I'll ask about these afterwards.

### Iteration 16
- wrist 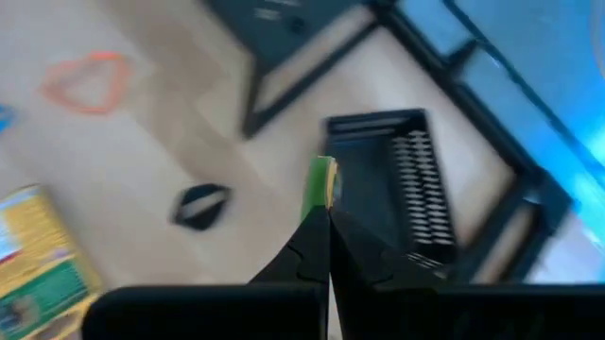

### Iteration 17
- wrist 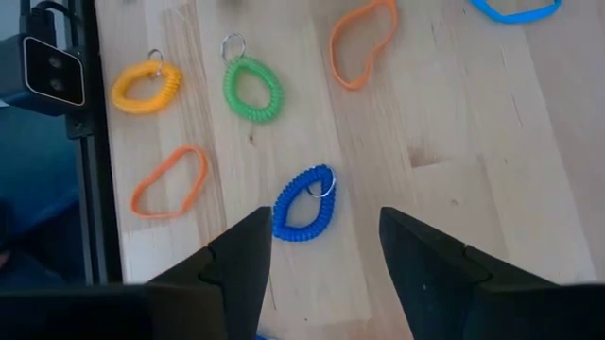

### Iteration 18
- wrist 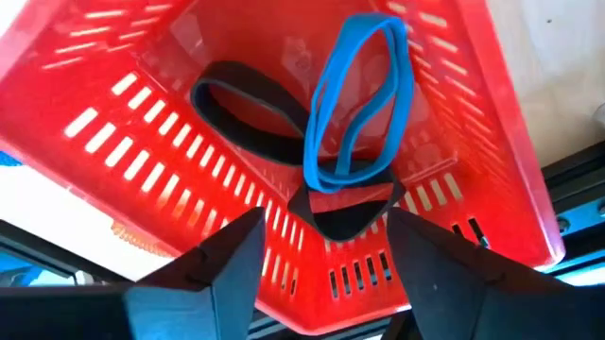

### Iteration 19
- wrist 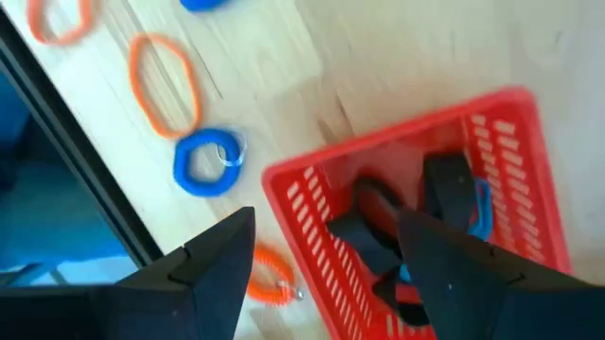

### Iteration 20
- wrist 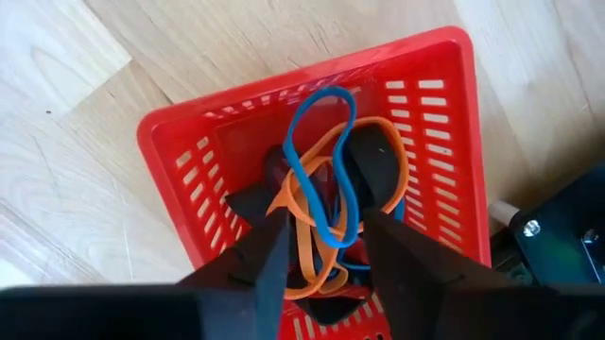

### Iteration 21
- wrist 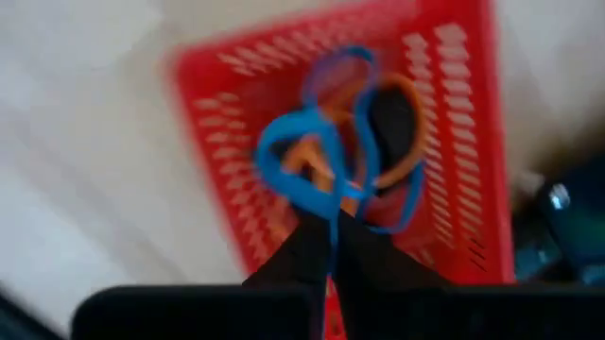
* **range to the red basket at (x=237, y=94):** 15.7 cm.
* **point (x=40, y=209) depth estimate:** 17.5 cm.
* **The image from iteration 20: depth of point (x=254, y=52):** 14.5 cm.
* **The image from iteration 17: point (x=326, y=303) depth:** 21.5 cm.
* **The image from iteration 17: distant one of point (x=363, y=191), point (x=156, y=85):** Point (x=156, y=85).
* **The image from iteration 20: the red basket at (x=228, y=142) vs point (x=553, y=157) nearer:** The red basket at (x=228, y=142).
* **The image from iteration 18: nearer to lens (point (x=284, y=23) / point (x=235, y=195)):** Point (x=284, y=23).
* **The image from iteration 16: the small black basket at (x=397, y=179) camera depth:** 34.0 cm.
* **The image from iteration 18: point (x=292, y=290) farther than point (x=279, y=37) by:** 3.3 cm.
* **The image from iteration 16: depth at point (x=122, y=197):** 26.6 cm.
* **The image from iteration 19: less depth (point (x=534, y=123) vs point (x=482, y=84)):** Point (x=534, y=123).
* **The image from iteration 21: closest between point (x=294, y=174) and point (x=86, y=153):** Point (x=294, y=174).
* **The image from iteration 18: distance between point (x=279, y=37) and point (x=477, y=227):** 11.3 cm.
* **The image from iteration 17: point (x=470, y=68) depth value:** 21.5 cm.
